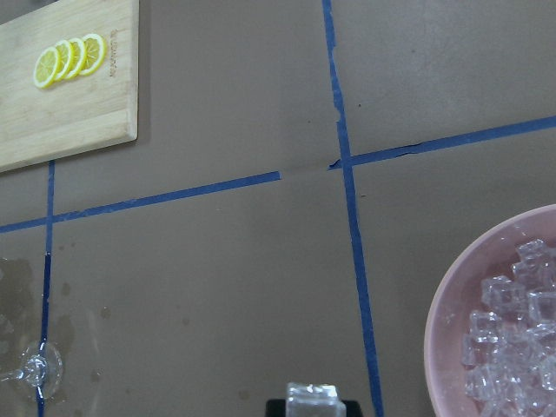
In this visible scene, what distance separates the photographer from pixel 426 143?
1.263ft

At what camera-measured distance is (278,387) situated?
388 millimetres

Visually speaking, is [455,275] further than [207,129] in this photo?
No

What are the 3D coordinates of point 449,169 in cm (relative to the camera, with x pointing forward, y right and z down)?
(37.3, 15.8, -3.5)

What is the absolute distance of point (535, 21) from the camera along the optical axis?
14.66 inches

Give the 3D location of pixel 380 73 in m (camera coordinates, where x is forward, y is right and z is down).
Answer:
(0.415, 0.104, -0.138)

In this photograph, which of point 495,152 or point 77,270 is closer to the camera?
point 495,152

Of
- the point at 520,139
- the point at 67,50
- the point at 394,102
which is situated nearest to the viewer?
the point at 520,139

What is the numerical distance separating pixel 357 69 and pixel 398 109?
6.5 centimetres

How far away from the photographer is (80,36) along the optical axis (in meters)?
0.557

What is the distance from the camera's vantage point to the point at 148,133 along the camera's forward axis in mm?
505

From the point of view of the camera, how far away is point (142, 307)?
459mm

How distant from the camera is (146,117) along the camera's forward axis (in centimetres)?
51.0

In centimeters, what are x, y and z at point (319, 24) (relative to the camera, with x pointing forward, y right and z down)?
(45.1, 4.5, -20.5)

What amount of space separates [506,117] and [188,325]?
14.82 inches

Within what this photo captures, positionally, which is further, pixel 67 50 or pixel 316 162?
pixel 67 50

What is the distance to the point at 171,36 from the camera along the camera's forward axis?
52.3cm

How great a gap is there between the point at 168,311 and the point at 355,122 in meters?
0.287

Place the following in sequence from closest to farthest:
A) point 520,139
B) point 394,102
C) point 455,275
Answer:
point 455,275 < point 520,139 < point 394,102

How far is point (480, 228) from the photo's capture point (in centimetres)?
35.4

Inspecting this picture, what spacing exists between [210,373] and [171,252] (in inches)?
5.47

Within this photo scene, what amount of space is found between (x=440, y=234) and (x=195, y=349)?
0.274m

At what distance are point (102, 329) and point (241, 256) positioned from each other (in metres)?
0.194
